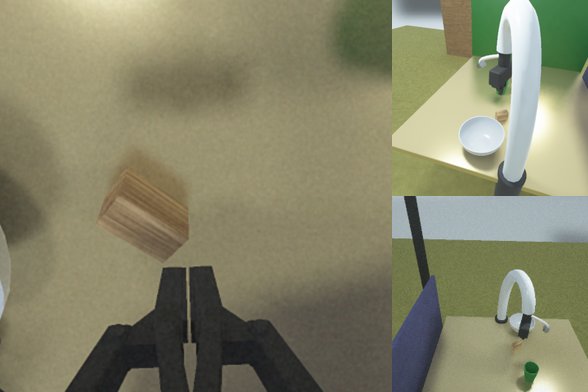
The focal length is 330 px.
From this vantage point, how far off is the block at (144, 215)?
About 7.9 inches

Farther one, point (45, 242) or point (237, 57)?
Point (45, 242)

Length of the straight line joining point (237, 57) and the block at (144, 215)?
About 4.2 inches

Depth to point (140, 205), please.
About 7.9 inches

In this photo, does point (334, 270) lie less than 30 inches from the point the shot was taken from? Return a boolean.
True

